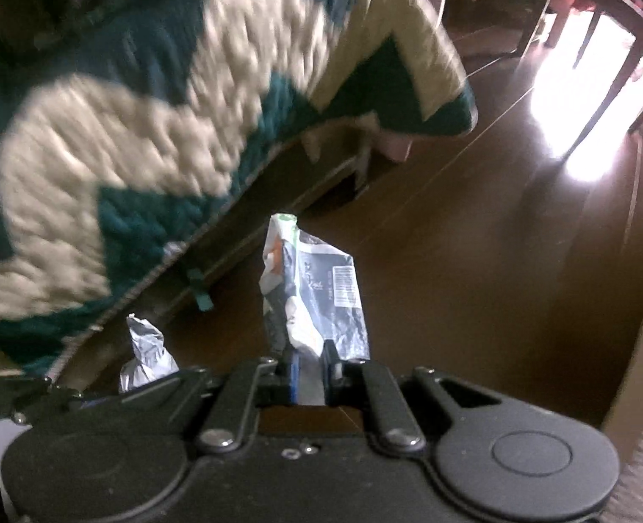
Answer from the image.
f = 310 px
Q1. The spot at pixel (193,482) vs the dark brown wooden floor located at (467,255), which is nearer the lens?
A1. spot at pixel (193,482)

Q2. What's the depth of the spot at pixel (111,150) in this frame? In metres, please.
A2. 0.152

Q3. Not the pixel distance, the real one: how far is the dark brown wooden floor located at (467,255) from the spot at pixel (316,206)? In metres, please.
A3. 0.253

